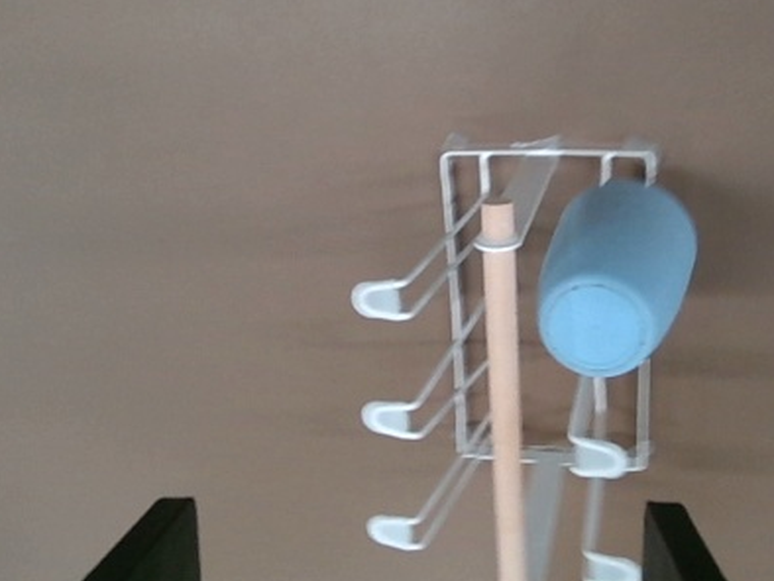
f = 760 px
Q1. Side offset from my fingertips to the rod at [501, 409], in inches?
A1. 1.0 in right, approximately.

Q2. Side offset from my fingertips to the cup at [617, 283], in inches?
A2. 3.0 in right, approximately.

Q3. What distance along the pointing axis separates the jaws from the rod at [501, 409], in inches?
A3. Roughly 7.2 in ahead of the tips.

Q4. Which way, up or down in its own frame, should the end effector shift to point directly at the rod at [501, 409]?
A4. Move the gripper down.

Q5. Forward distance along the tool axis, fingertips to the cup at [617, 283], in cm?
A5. 17.2 cm more.

